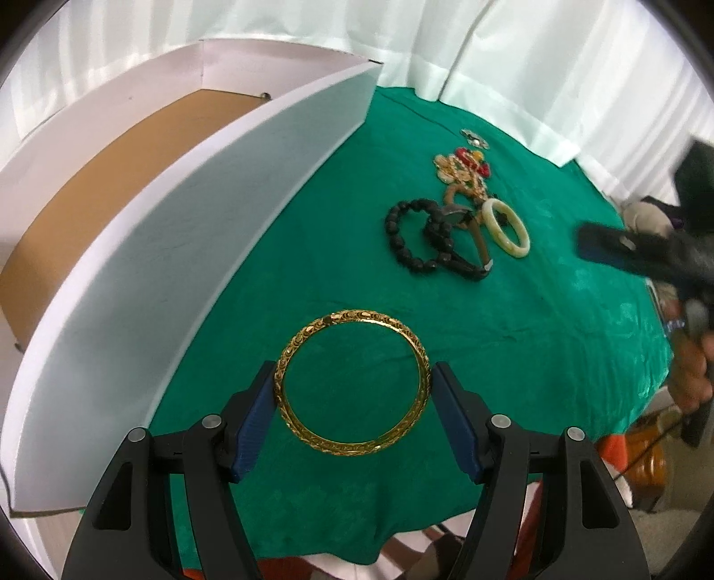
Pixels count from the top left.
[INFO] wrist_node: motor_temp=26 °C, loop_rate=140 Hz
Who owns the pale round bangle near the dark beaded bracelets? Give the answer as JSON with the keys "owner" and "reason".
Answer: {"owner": null, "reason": "I can't tell who owns it from a photo."}
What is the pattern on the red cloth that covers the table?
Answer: The cloth is green and plain.
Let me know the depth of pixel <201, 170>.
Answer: 96 mm.
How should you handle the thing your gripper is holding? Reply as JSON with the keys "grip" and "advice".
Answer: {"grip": "gentle", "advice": "Keep light, even pressure on both sides so it doesn't bend, and lower it before letting go."}
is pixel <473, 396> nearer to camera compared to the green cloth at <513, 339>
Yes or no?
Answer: Yes.
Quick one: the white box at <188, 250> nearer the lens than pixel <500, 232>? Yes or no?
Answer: Yes.
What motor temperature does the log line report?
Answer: The log line reports a motor temperature of 26 °C.
